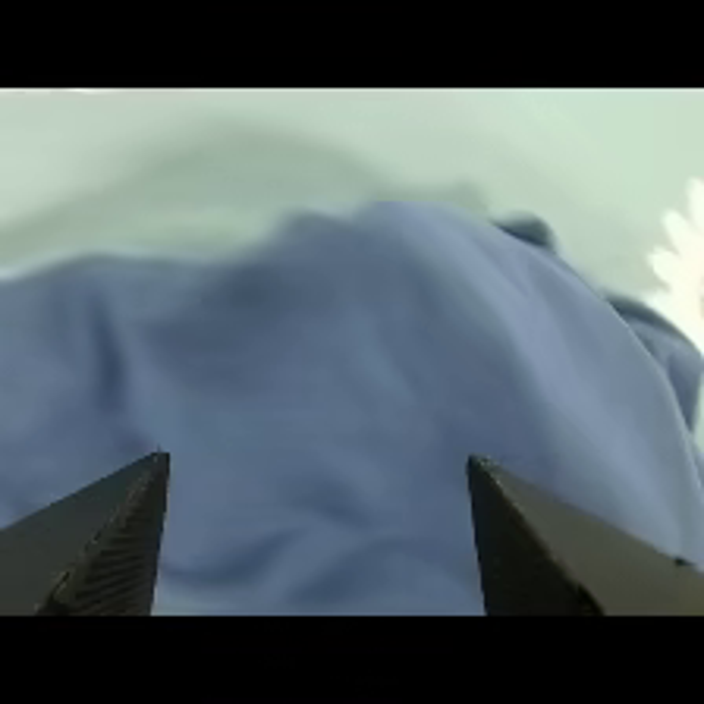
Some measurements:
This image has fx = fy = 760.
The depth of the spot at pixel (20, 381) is 24.4 cm.
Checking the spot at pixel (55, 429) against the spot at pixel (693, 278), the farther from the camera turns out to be the spot at pixel (693, 278).
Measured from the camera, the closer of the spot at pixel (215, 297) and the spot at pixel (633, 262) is the spot at pixel (215, 297).
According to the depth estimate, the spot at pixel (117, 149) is 24.6 cm from the camera.
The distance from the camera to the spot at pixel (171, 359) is 26.4 cm.
